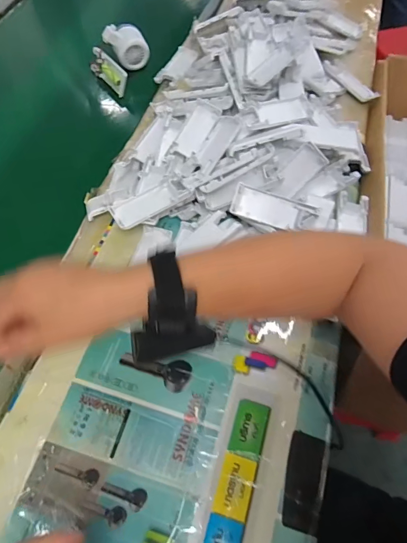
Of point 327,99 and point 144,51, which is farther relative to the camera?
point 144,51

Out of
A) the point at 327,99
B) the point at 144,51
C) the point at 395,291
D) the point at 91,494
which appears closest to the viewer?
the point at 395,291

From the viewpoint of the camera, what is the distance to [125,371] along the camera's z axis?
401 mm

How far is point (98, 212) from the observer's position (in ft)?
1.594

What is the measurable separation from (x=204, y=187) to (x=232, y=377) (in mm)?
235

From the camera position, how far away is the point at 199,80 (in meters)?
0.605

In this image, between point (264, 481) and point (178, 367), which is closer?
point (264, 481)

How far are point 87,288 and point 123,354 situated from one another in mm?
156

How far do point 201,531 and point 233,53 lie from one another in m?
0.617

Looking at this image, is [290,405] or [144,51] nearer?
[290,405]

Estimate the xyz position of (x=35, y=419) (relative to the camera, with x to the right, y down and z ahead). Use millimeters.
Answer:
(-172, 151, 379)

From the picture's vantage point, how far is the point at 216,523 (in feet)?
1.112

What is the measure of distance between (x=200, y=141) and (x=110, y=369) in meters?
0.324

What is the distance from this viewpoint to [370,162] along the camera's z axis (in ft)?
1.757

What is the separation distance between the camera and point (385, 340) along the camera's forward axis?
257 millimetres

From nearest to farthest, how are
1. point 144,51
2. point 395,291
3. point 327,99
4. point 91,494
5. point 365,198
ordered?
1. point 395,291
2. point 91,494
3. point 365,198
4. point 327,99
5. point 144,51

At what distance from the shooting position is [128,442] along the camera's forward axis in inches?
14.65

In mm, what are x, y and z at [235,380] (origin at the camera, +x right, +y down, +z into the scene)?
(34, 117, 399)

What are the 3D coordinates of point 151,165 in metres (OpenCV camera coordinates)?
(-0.070, -0.143, 0.501)

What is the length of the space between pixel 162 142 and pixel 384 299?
37.9 cm

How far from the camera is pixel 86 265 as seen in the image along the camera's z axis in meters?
0.280

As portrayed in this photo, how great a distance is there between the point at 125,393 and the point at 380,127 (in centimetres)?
53.1

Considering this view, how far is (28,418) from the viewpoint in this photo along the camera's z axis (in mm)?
379
